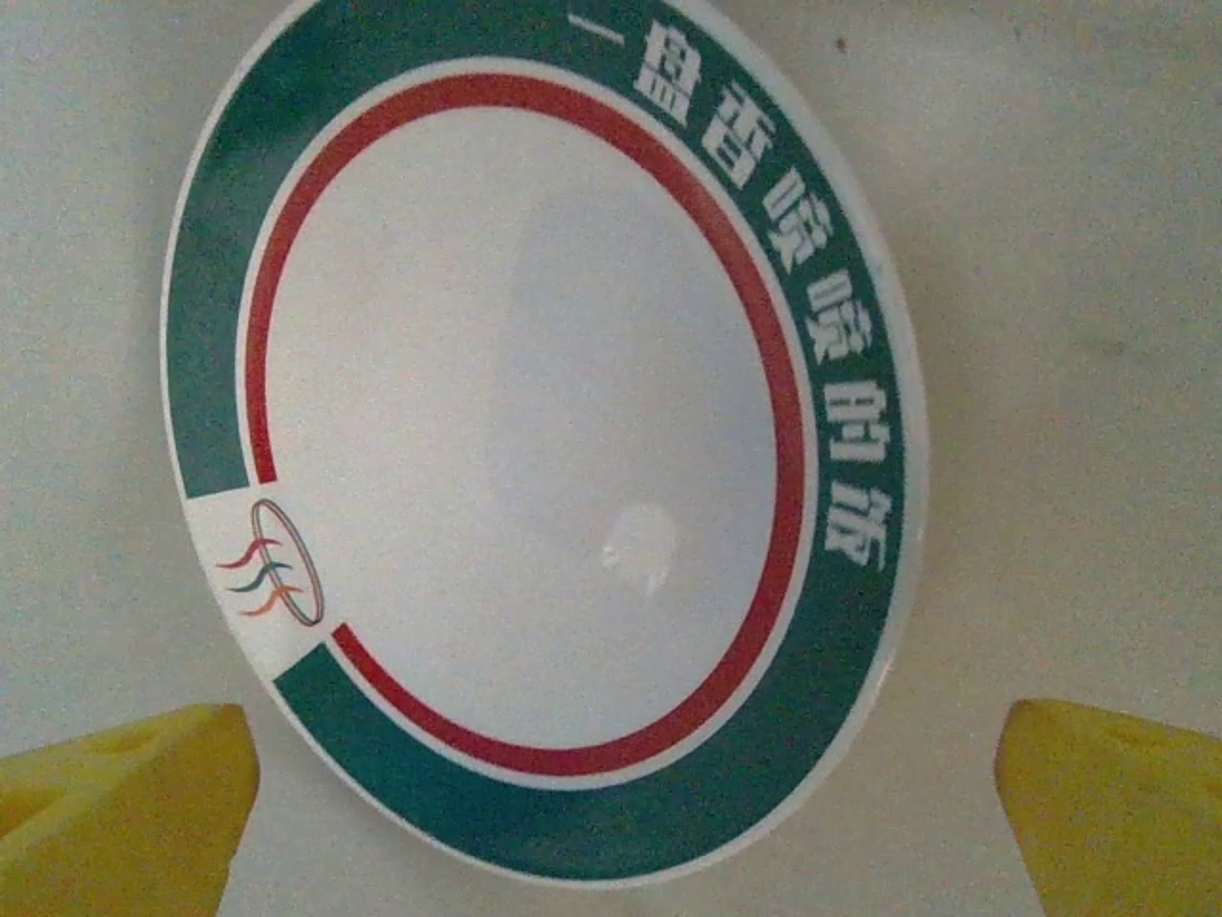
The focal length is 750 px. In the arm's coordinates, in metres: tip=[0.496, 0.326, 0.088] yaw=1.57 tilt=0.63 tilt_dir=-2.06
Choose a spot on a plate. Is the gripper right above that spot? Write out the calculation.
Plate: pixel (545, 405)
Where the gripper would land: (762, 624)
Gap right in the picture ≈ -0.050 m
Gap up in the picture ≈ 0.036 m
Picture right, in the arm's axes = (cos(yaw), sin(yaw)) = (cos(1.57), sin(1.57)) = (0.001, 1.000)
Picture up, in the arm's axes = (-sin(yaw), cos(yaw)) = (-1.000, 0.001)
Move = gap right × picture right + gap up × picture up = -0.050 × (0.001, 1.000) + 0.036 × (-1.000, 0.001) = (-0.036, -0.050) m
Target = tip + move = (0.496, 0.326) + (-0.036, -0.050) = (0.460, 0.276) m
Distance to move = √((-0.036)² + (-0.050)²) = 0.062 m
Lined up (within 0.02 m)? 0.062 ≥ 0.02, so no
